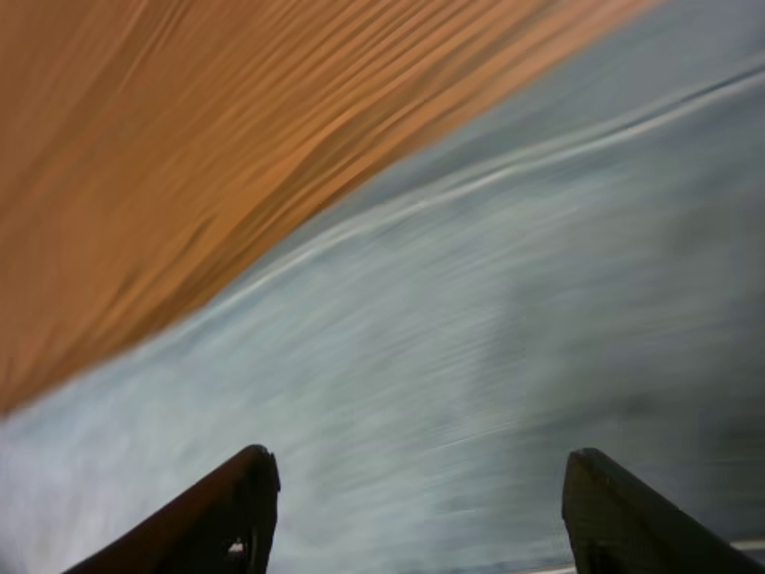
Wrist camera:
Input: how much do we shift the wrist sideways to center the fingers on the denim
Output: right by 0.061 m
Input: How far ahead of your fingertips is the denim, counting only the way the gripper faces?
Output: 0.070 m
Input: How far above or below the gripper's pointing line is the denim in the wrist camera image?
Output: up by 0.008 m
